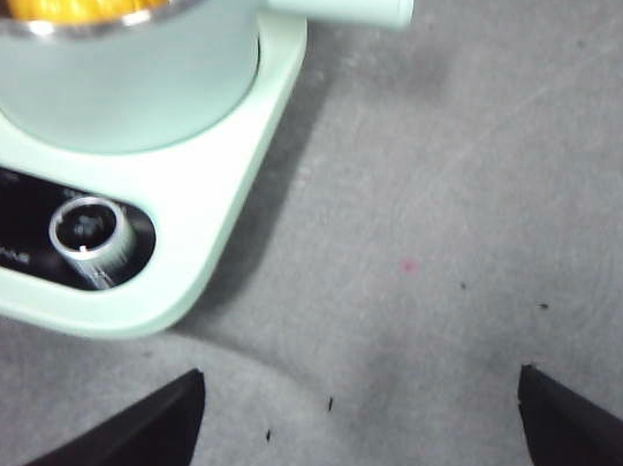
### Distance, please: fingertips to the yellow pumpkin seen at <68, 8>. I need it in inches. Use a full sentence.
The yellow pumpkin seen at <68, 8> is located 9.8 inches from the end effector's fingertips.

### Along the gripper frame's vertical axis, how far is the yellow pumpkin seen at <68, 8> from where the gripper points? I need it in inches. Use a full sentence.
The up/down offset of the yellow pumpkin seen at <68, 8> from the tool axis, in gripper coordinates, is 3.8 inches up.

